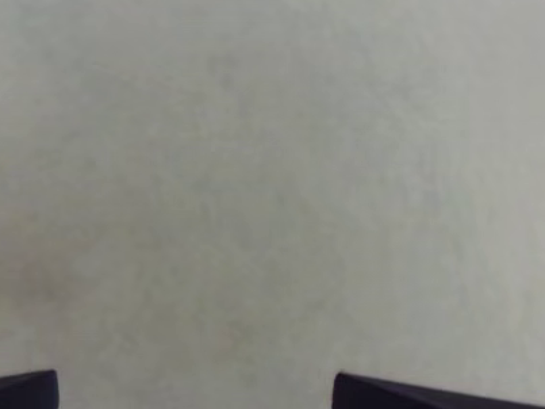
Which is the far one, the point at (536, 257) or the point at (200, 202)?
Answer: point at (536, 257)
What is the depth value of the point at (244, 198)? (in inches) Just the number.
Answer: 7
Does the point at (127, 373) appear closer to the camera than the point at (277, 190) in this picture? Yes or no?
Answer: yes
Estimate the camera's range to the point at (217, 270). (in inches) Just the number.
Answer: 7
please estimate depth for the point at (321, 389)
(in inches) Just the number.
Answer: 7
